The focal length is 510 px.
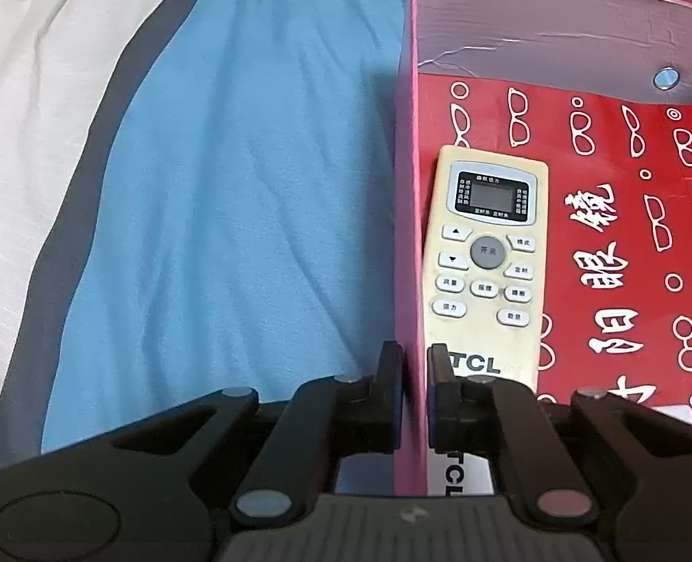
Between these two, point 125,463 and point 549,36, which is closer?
point 125,463

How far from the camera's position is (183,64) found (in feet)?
0.979

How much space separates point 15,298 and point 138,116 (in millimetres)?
127

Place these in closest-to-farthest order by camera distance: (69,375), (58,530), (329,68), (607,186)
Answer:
(58,530)
(69,375)
(607,186)
(329,68)

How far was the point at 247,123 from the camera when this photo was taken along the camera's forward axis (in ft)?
0.915

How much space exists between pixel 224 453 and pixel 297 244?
0.573 feet

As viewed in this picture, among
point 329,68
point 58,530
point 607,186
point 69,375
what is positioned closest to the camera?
point 58,530

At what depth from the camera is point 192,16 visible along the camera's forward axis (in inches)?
12.69

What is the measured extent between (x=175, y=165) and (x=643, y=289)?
0.251 metres

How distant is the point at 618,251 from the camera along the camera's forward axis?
0.742ft

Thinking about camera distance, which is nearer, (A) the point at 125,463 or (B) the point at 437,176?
(A) the point at 125,463

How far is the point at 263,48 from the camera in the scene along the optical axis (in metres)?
0.307

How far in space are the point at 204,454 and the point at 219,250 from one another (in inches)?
7.07

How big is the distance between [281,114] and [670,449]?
0.263 metres

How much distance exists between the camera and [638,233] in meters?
0.231

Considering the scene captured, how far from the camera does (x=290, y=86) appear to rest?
0.292 metres

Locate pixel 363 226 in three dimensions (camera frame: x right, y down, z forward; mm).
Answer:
(9, -27, 252)

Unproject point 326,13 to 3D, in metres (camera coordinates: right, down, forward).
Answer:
(-0.018, -0.186, 0.325)

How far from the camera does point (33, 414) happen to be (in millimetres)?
205

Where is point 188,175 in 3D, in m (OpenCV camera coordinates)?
(-0.086, -0.055, 0.263)

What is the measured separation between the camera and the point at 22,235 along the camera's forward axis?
24.4 centimetres

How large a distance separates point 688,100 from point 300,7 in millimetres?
278

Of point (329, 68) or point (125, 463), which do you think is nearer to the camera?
point (125, 463)
